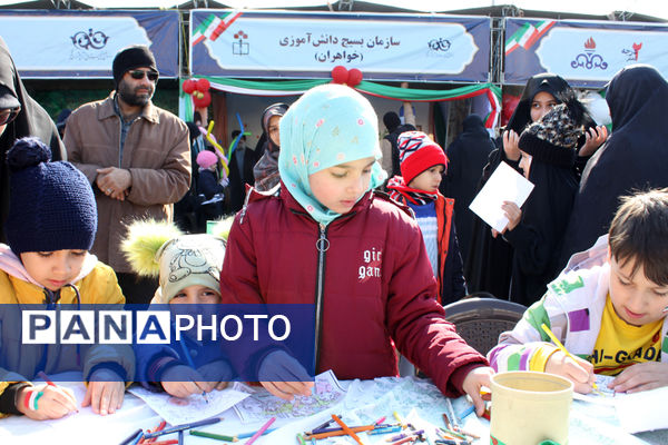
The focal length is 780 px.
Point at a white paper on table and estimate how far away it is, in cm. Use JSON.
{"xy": [188, 404], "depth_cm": 155.6}
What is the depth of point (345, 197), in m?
1.698
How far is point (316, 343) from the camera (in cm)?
174.7
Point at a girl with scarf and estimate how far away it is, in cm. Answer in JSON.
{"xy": [343, 256], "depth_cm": 174.2}
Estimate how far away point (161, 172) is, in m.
2.859
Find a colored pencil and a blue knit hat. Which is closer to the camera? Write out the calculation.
Colored pencil: at (184, 427), depth: about 145.6 cm
Blue knit hat: at (47, 201), depth: about 177.4 cm
Compare the depths: 145.6 < 177.4
Closer: colored pencil
